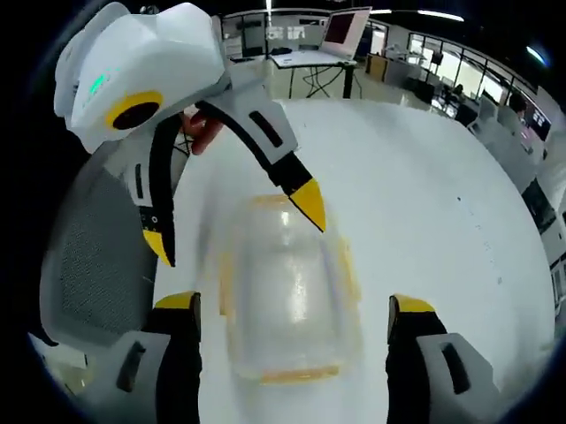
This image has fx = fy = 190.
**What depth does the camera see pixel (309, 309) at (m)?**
About 0.201 m from the camera.

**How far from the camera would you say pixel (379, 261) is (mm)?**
It's roughly 231 mm from the lens.

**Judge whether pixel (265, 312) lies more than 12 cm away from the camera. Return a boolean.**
true

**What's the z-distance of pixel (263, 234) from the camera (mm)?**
It's about 262 mm away.

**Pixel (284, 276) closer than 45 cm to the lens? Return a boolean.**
true

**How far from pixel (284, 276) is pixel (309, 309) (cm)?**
Somewhere around 5.3 cm.

